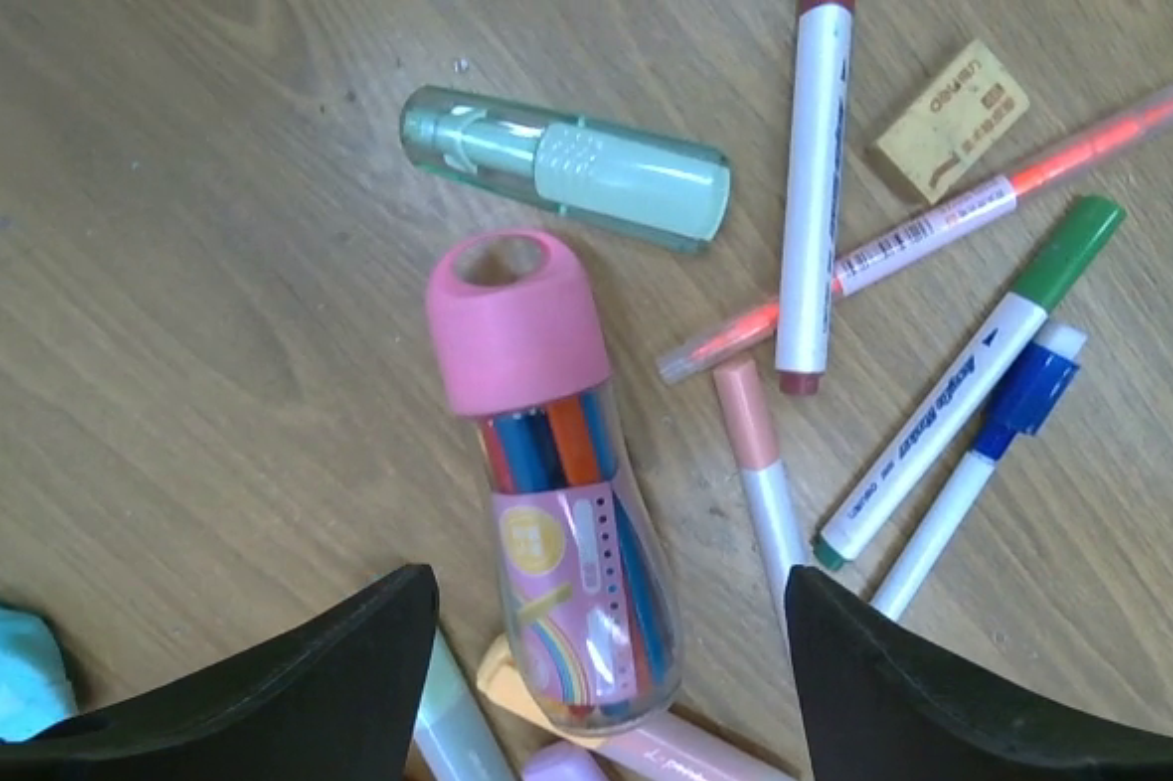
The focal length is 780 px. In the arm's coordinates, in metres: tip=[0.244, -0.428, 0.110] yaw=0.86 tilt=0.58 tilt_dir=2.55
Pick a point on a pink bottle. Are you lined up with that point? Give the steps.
Pink bottle: at (523, 364)
Going straight down, the gripper lands at: (635, 487)
Offset right in the picture ~ -0.025 m
Offset up in the picture ~ 0.035 m
Picture right, in the arm's axes = (cos(yaw), sin(yaw)) = (cos(0.86), sin(0.86)) = (0.652, 0.758)
Picture up, in the arm's axes = (-sin(yaw), cos(yaw)) = (-0.758, 0.652)
Move = offset right * picture right + offset up * picture up = -0.025 * (0.652, 0.758) + 0.035 * (-0.758, 0.652) = (-0.043, 0.004) m
New position = tip + move = (0.244, -0.428) + (-0.043, 0.004) = (0.201, -0.424) m
Distance to move = sqrt((-0.043)**2 + 0.004**2) = 0.043 m
Lined up (within 0.02 m)? 0.043 >= 0.02, so no
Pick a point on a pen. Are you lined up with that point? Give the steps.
Pen: at (1022, 400)
Going straight down, the gripper lands at: (635, 487)
Offset right in the picture ~ 0.104 m
Offset up in the picture ~ 0.021 m
Picture right, in the arm's axes = (cos(yaw), sin(yaw)) = (cos(0.86), sin(0.86)) = (0.652, 0.758)
Picture up, in the arm's axes = (-sin(yaw), cos(yaw)) = (-0.758, 0.652)
Move = offset right * picture right + offset up * picture up = 0.104 * (0.652, 0.758) + 0.021 * (-0.758, 0.652) = (0.052, 0.093) m
New position = tip + move = (0.244, -0.428) + (0.052, 0.093) = (0.296, -0.335) m
Distance to move = sqrt(0.052**2 + 0.093**2) = 0.107 m
Lined up (within 0.02 m)? 0.107 >= 0.02, so no
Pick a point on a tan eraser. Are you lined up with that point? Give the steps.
Tan eraser: at (975, 98)
Going straight down, the gripper lands at: (635, 487)
Offset right in the picture ~ 0.082 m
Offset up in the picture ~ 0.096 m
Picture right, in the arm's axes = (cos(yaw), sin(yaw)) = (cos(0.86), sin(0.86)) = (0.652, 0.758)
Picture up, in the arm's axes = (-sin(yaw), cos(yaw)) = (-0.758, 0.652)
Move = offset right * picture right + offset up * picture up = 0.082 * (0.652, 0.758) + 0.096 * (-0.758, 0.652) = (-0.019, 0.125) m
New position = tip + move = (0.244, -0.428) + (-0.019, 0.125) = (0.225, -0.303) m
Distance to move = sqrt((-0.019)**2 + 0.125**2) = 0.126 m
Lined up (within 0.02 m)? 0.126 >= 0.02, so no
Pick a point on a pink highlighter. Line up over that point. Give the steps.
Pink highlighter: at (563, 778)
Going straight down, the gripper lands at: (635, 487)
Offset right in the picture ~ -0.024 m
Offset up in the picture ~ -0.104 m
Picture right, in the arm's axes = (cos(yaw), sin(yaw)) = (cos(0.86), sin(0.86)) = (0.652, 0.758)
Picture up, in the arm's axes = (-sin(yaw), cos(yaw)) = (-0.758, 0.652)
Move = offset right * picture right + offset up * picture up = -0.024 * (0.652, 0.758) + (-0.104) * (-0.758, 0.652) = (0.063, -0.086) m
New position = tip + move = (0.244, -0.428) + (0.063, -0.086) = (0.307, -0.514) m
Distance to move = sqrt(0.063**2 + (-0.086)**2) = 0.107 m
Lined up to begin with (within 0.02 m)? 0.107 >= 0.02, so no
